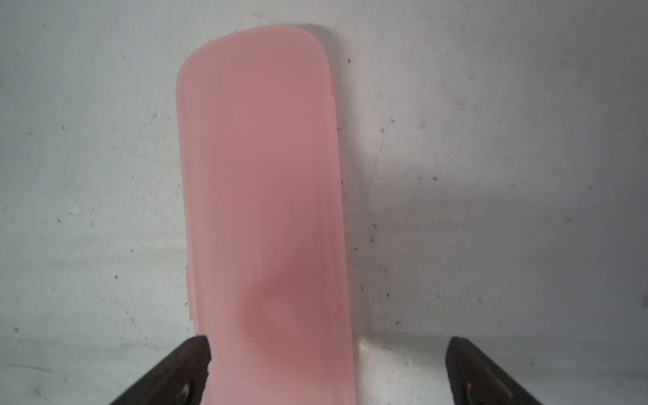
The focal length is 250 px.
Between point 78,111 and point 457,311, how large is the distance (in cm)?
22.9

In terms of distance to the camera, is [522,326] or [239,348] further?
[239,348]

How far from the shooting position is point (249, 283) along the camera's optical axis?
127 millimetres

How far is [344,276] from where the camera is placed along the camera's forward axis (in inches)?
4.67

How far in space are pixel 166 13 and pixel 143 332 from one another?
0.540 feet

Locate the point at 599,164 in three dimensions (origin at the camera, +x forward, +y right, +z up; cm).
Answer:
(9.8, 11.0, 1.4)

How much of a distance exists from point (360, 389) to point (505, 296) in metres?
0.077

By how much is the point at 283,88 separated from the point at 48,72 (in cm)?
15.2

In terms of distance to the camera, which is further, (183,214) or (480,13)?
(183,214)

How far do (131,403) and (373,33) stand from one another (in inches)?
5.88

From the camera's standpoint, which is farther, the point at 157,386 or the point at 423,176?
the point at 423,176

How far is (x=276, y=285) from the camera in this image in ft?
0.406

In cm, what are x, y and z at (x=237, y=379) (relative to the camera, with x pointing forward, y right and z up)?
(12.8, -4.4, -8.5)

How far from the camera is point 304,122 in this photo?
12.2 cm

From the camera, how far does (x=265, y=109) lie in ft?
0.414

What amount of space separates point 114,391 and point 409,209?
194 millimetres

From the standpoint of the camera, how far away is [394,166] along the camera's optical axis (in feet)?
0.375

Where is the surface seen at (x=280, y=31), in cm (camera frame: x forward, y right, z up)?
(12.5, -2.1, 7.8)

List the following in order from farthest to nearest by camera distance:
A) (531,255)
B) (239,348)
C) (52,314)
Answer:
(52,314) > (239,348) > (531,255)

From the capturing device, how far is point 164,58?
0.460 feet

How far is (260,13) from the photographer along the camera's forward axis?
12.8 centimetres

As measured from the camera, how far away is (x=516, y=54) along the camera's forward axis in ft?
0.342

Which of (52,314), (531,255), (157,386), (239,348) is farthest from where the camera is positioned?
(52,314)
